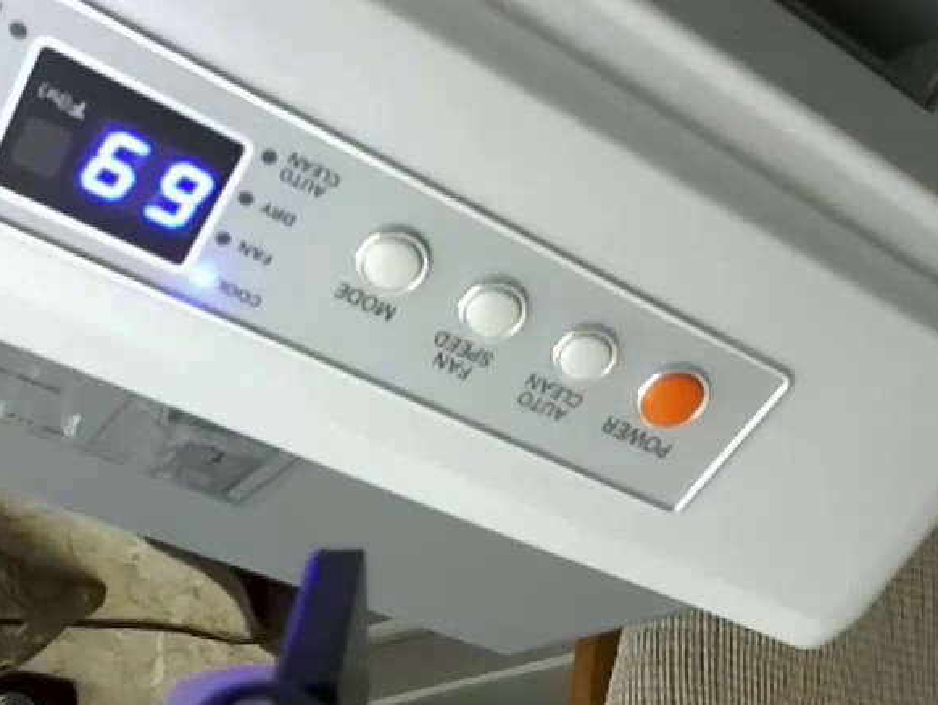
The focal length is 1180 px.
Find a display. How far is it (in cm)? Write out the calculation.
Location: (105, 157)
Edge pixels: (84, 225), (144, 94)
Span in the image = √((144 − 84)² + (225 − 94)²) = 144 px
Actual span ≈ 2.9 cm
Depth = focal length × actual span ÷ span in the image = 1180 × 2.9 ÷ 144 = 23.8 cm
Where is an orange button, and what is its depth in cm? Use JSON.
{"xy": [671, 399], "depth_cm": 28.7}
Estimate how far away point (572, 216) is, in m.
0.253
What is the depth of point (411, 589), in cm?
40.0
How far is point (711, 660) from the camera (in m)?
0.710
